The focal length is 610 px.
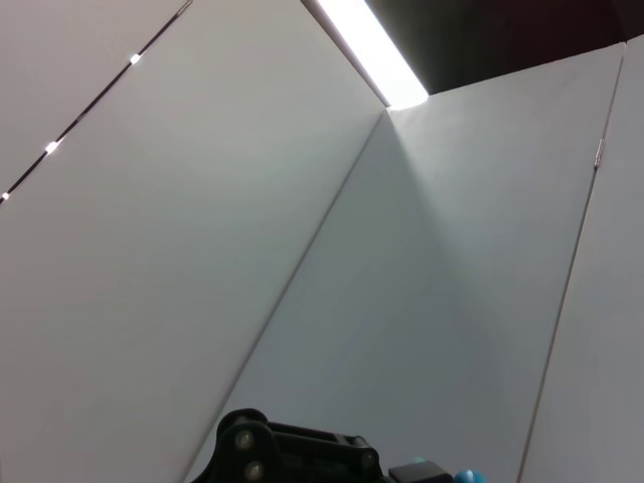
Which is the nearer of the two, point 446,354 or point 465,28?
point 446,354

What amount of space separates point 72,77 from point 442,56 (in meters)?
2.15

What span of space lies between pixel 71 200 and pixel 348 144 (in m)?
0.46

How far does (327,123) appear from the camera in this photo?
98.1cm

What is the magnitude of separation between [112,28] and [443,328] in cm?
53.1

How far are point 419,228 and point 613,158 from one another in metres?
0.24

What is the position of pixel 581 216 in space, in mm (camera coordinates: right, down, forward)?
(256, -27, 624)

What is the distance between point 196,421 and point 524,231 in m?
0.46

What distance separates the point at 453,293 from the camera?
2.197ft

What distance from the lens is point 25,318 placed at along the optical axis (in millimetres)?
656

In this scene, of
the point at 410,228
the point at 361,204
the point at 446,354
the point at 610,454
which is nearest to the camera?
the point at 610,454

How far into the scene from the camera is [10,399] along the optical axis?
2.083 feet

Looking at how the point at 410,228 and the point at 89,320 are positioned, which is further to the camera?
the point at 410,228

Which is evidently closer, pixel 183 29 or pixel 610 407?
pixel 610 407

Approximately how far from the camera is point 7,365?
638 mm

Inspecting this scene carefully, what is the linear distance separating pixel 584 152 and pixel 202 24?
0.52 metres

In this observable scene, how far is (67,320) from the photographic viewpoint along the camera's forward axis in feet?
2.24

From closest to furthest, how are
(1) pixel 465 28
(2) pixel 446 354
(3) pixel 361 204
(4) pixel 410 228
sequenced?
1. (2) pixel 446 354
2. (4) pixel 410 228
3. (3) pixel 361 204
4. (1) pixel 465 28

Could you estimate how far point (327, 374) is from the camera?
2.337 ft

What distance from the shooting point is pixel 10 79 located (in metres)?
0.67

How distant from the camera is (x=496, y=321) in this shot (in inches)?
23.87

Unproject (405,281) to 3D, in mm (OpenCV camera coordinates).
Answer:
(92, 46, 737)

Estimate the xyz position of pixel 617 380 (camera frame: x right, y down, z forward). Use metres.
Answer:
(0.230, 0.110, 0.490)
